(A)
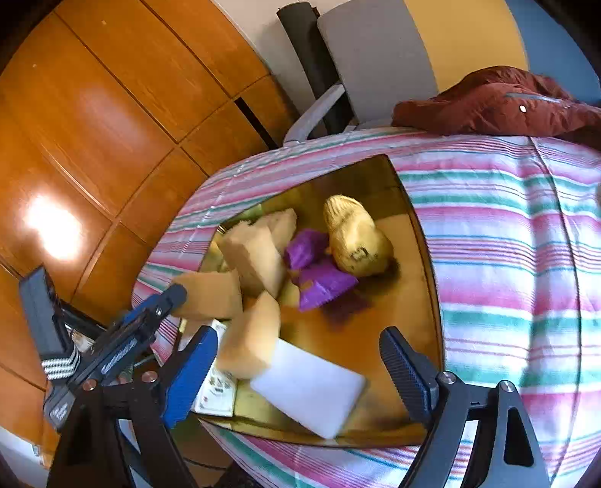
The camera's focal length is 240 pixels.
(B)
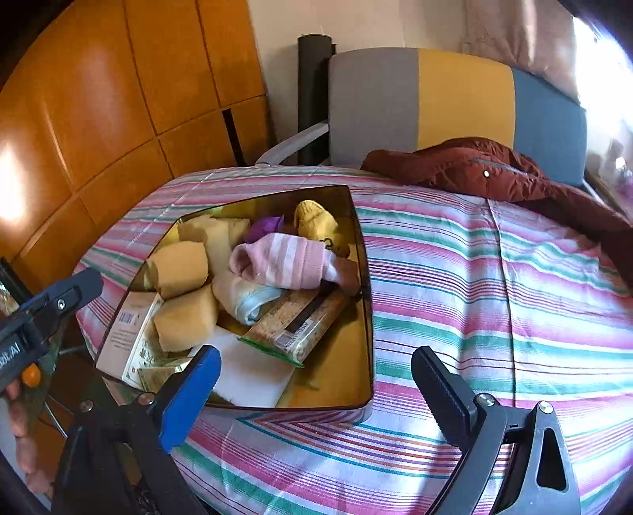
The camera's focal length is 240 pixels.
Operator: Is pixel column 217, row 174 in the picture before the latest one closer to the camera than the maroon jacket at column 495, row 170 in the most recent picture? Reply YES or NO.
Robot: NO
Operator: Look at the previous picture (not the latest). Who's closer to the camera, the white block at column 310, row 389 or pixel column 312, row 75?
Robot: the white block at column 310, row 389
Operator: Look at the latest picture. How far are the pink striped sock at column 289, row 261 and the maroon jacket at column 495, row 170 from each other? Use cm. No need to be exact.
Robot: 39cm
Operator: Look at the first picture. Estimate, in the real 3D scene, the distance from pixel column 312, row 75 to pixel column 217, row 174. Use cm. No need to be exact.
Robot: 65cm
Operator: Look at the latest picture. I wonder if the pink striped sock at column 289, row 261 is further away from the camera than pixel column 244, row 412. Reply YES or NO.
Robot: YES
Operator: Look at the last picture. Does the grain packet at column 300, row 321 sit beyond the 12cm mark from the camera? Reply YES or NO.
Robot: YES
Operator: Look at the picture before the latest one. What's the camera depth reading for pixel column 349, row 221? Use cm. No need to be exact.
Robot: 20cm
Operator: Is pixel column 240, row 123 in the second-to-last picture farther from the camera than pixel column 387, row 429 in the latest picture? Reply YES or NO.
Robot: YES
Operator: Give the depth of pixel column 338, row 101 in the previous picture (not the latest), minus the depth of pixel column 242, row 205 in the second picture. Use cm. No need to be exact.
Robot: 55cm
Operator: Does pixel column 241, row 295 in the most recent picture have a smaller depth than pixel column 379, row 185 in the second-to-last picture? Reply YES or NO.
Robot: YES
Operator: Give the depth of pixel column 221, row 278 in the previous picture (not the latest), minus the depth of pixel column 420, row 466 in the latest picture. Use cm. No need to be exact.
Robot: 9cm
